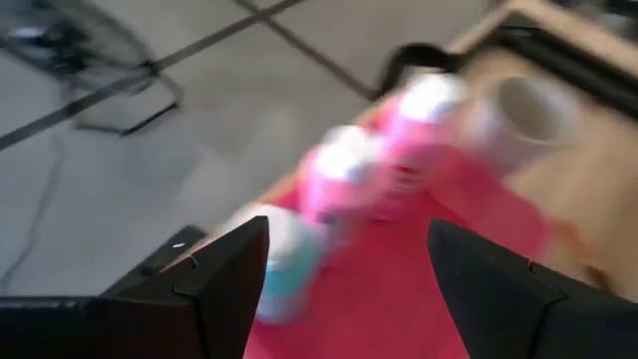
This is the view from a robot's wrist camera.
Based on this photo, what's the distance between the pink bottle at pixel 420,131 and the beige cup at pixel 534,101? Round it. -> approx. 7 in
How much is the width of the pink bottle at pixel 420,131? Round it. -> approx. 2 in
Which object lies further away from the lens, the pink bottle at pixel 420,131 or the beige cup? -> the beige cup
